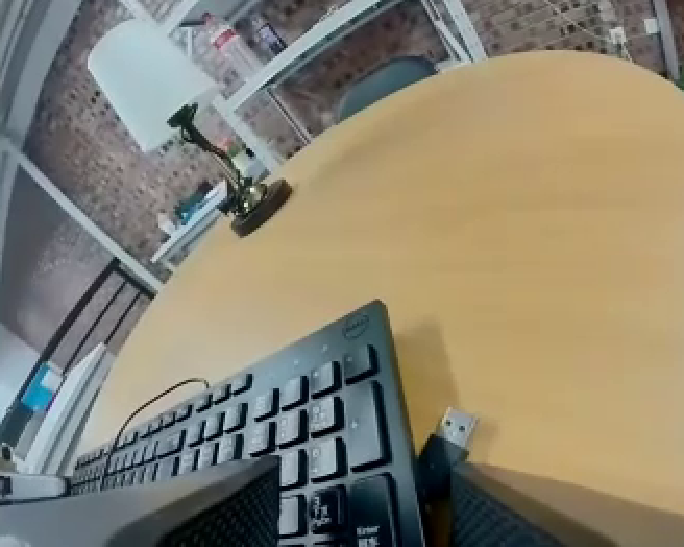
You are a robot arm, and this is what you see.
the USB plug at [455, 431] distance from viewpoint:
4.2 inches
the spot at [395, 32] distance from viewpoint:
58.0 inches
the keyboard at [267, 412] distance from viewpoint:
5.0 inches
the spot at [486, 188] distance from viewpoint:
8.2 inches
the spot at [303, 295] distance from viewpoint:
10.4 inches
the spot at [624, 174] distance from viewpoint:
5.4 inches
